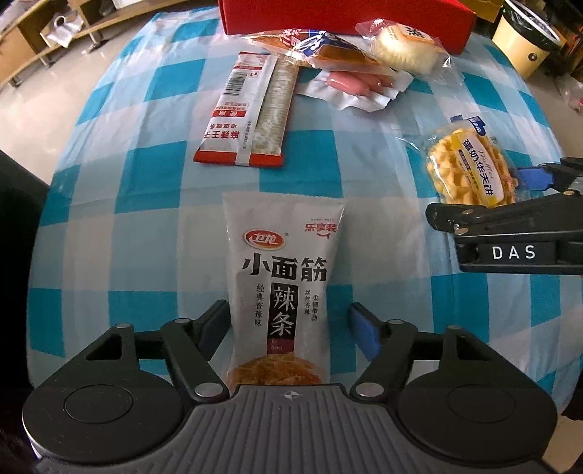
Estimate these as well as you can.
Between the point at (78,384) and the point at (487,61), what's closest to the camera?
the point at (78,384)

How far away does the point at (172,363) sit from the point where this was shot? Give it in m.
0.072 meters

How far off is the point at (422,368) from whoever took this picture? Give it in m.
0.146 meters

Distance of the point at (275,39) from the lens? Give it in m.
0.190 meters

depth from camera for the point at (500,389)
Give it in m.
0.049 meters

Distance of the point at (191,458) from the lens? Give it in m.
0.038 meters

